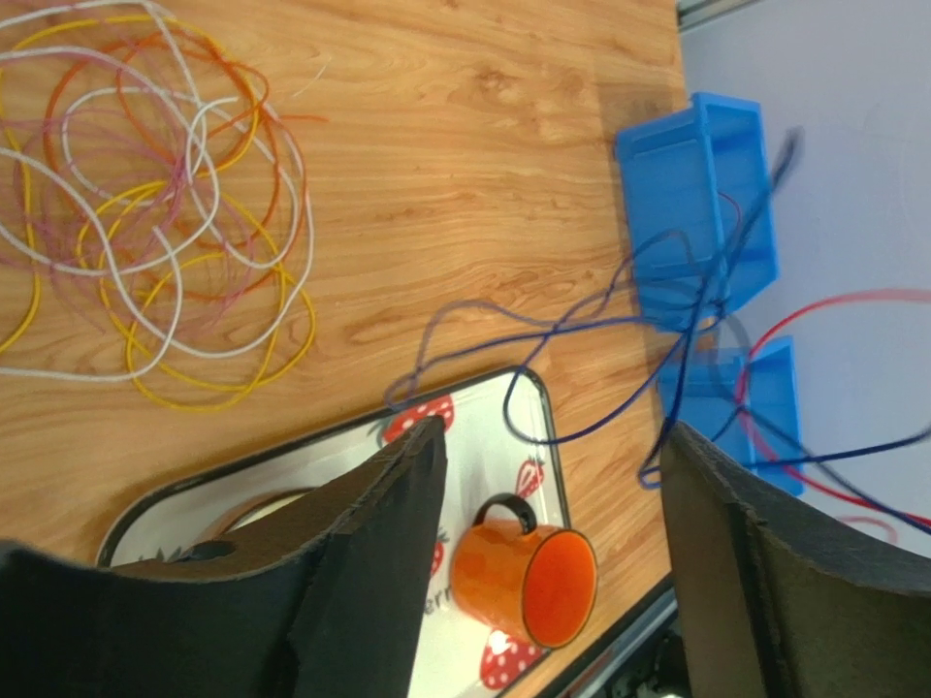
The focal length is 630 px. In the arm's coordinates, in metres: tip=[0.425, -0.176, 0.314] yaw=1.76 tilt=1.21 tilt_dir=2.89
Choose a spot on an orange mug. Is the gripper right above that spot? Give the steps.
Orange mug: pixel (523, 563)
Going straight down, the gripper lands at: (149, 430)
Gap right in the picture ≈ 0.225 m
Gap up in the picture ≈ -0.091 m
Picture right, in the arm's axes = (cos(yaw), sin(yaw)) = (cos(1.76), sin(1.76)) = (-0.188, 0.982)
Picture up, in the arm's axes = (-sin(yaw), cos(yaw)) = (-0.982, -0.188)
Move = gap right × picture right + gap up × picture up = 0.225 × (-0.188, 0.982) + (-0.091) × (-0.982, -0.188) = (0.047, 0.238) m
New position = tip + move = (0.425, -0.176) + (0.047, 0.238) = (0.472, 0.062) m
Distance to move = √(0.047² + 0.238²) = 0.243 m
Lined up (within 0.02 m)? 0.243 ≥ 0.02, so no
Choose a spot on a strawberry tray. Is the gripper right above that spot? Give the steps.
Strawberry tray: pixel (471, 662)
Going straight down, the gripper lands at: (149, 430)
Gap right in the picture ≈ 0.252 m
Gap up in the picture ≈ -0.186 m
Picture right, in the arm's axes = (cos(yaw), sin(yaw)) = (cos(1.76), sin(1.76)) = (-0.188, 0.982)
Picture up, in the arm's axes = (-sin(yaw), cos(yaw)) = (-0.982, -0.188)
Move = gap right × picture right + gap up × picture up = 0.252 × (-0.188, 0.982) + (-0.186) × (-0.982, -0.188) = (0.135, 0.282) m
New position = tip + move = (0.425, -0.176) + (0.135, 0.282) = (0.560, 0.106) m
Distance to move = √(0.135² + 0.282²) = 0.313 m
Lined up (within 0.02 m)? 0.313 ≥ 0.02, so no
